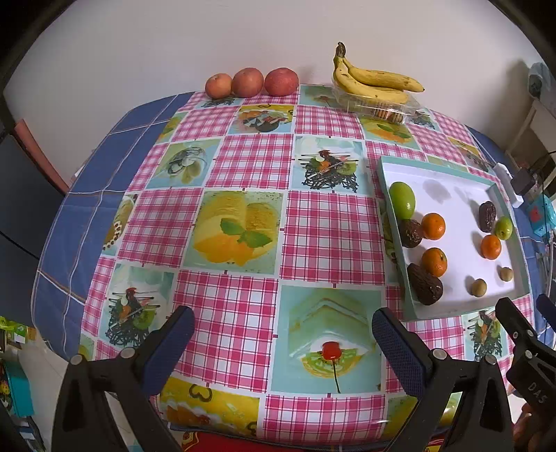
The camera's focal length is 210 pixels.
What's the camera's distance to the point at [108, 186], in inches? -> Its depth is about 12.4 in.
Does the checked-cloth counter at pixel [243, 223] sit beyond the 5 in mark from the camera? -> yes
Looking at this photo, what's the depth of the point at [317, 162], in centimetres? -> Depth: 30.2 cm.
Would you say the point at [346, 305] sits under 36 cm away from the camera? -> yes
